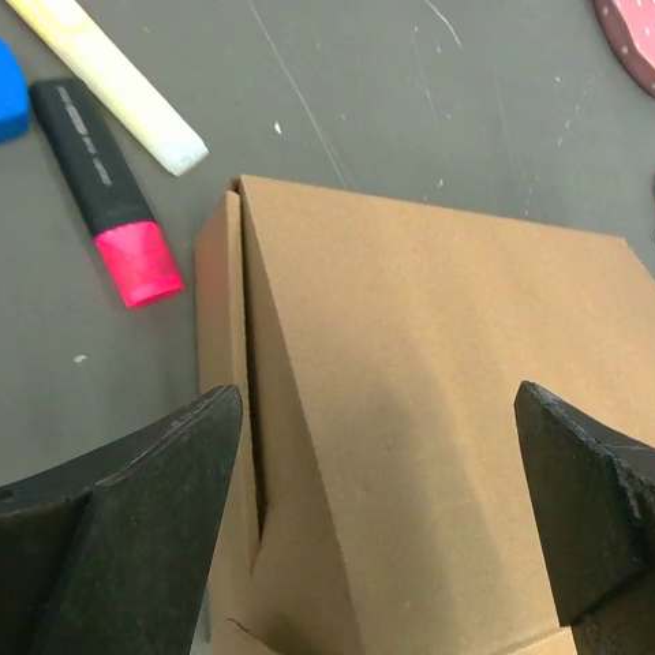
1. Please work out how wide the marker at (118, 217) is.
Something like 2.6 centimetres.
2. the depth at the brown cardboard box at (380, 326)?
19.8 centimetres from the camera.
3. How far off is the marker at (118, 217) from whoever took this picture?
Maybe 22.5 centimetres.
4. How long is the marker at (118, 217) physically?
It comes to about 10.4 centimetres.
